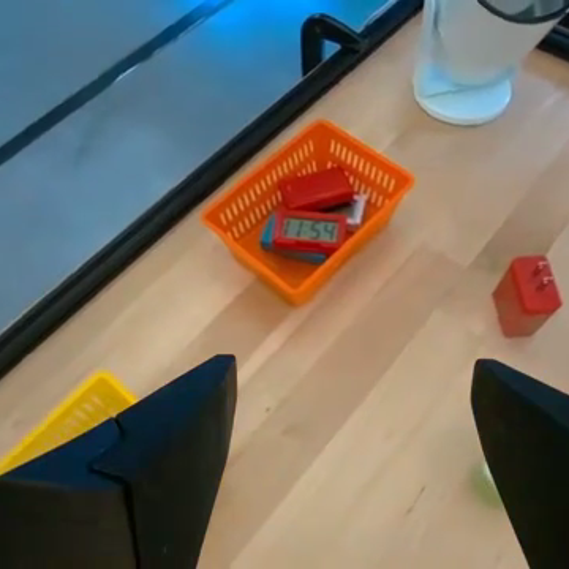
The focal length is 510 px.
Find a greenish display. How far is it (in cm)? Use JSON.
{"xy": [312, 229], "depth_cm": 44.4}
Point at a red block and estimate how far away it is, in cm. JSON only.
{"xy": [527, 294], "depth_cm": 38.4}
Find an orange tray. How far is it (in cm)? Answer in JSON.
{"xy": [323, 149], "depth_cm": 48.9}
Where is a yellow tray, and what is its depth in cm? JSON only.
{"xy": [101, 397], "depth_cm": 36.6}
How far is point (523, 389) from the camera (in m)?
0.09
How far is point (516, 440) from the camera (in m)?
0.09
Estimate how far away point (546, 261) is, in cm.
39.0
